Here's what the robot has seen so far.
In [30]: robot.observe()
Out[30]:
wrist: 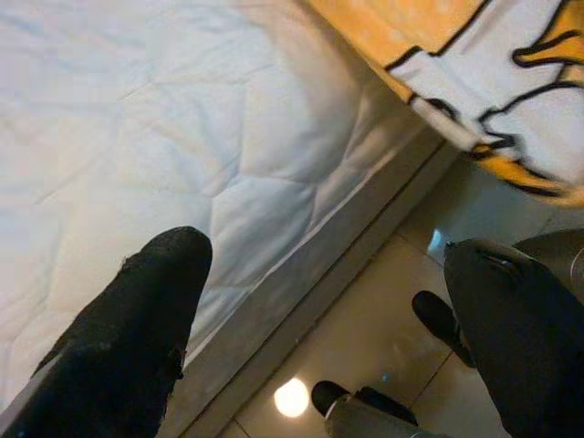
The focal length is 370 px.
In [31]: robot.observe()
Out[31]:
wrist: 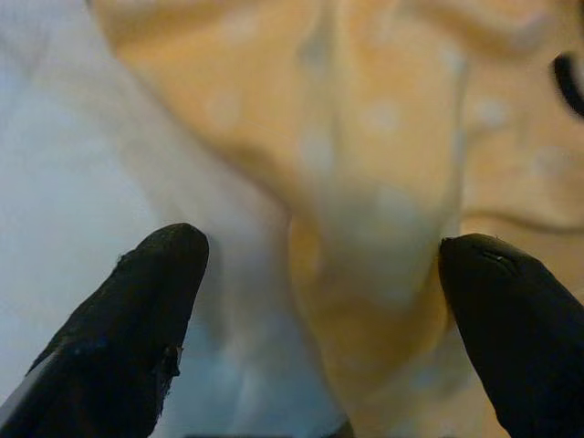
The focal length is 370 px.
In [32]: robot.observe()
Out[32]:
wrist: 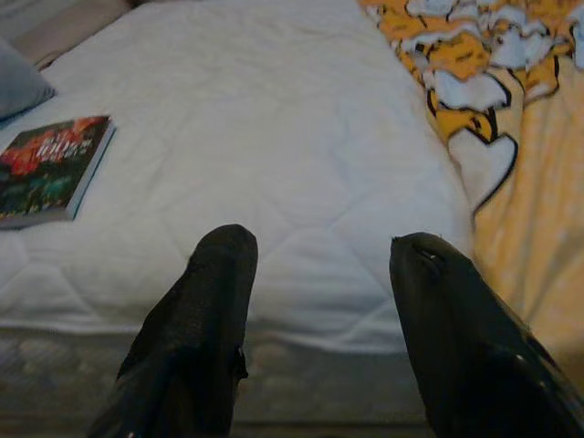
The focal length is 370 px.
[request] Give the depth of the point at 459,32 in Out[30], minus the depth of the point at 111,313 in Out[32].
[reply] -4.6 inches
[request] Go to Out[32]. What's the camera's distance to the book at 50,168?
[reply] ~19.0 inches
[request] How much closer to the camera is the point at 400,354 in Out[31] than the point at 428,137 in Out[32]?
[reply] 13.9 inches
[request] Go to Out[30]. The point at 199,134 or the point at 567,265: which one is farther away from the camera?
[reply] The point at 567,265
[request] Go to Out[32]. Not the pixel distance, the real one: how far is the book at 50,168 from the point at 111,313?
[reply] ~9.2 inches
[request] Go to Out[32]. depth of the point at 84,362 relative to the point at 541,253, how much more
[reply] ~3.6 inches
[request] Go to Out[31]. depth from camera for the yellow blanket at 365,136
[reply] ~3.7 inches
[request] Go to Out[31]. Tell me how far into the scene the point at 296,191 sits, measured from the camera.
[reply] ~3.8 inches
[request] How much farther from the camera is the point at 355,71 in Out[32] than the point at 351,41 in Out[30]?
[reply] 12.5 inches
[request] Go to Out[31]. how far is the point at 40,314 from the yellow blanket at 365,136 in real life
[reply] ~3.9 inches
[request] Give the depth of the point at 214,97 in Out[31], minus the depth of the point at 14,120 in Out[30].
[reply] -9.8 inches
